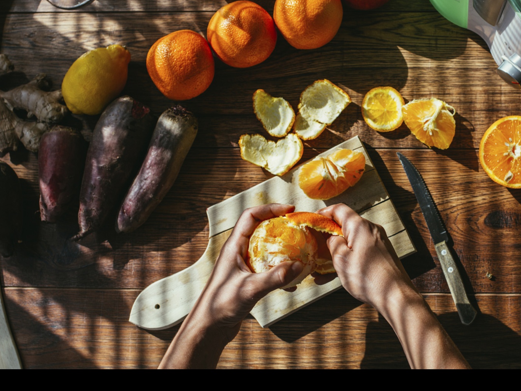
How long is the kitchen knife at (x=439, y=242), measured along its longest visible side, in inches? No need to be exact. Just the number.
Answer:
8
